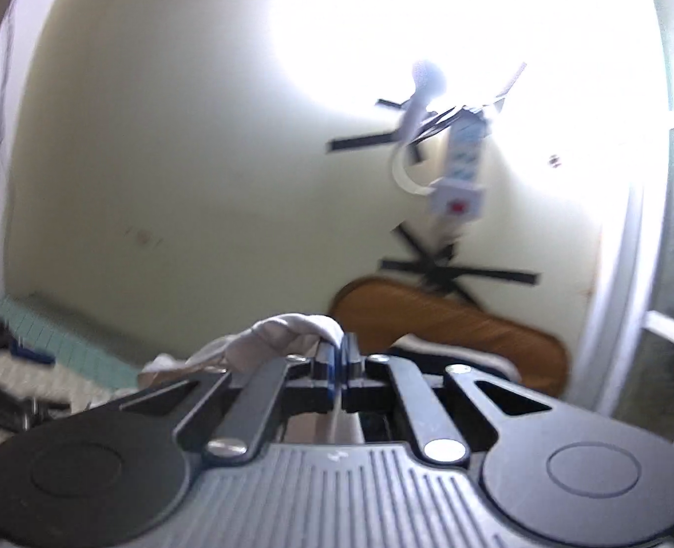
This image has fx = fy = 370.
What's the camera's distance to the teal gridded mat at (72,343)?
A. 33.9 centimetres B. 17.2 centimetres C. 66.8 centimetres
C.
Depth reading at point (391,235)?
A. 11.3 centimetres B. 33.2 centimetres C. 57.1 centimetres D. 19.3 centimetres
C.
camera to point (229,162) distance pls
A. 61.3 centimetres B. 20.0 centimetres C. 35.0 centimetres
A.
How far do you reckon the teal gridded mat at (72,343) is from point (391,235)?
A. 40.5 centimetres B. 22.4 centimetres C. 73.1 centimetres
C.
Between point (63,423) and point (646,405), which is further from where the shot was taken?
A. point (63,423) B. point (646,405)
B.
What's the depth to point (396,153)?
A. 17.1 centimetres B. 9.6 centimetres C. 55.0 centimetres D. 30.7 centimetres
C.
